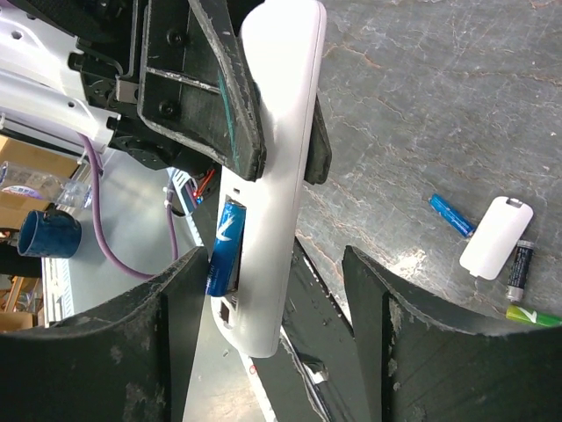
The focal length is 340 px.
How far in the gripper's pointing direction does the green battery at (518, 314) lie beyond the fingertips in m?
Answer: around 0.009 meters
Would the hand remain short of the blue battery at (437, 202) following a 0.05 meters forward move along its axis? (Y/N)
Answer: Y
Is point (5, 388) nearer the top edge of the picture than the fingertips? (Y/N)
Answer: N
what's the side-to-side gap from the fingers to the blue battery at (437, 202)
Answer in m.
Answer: right: 0.133 meters
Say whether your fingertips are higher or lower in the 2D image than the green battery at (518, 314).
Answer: higher
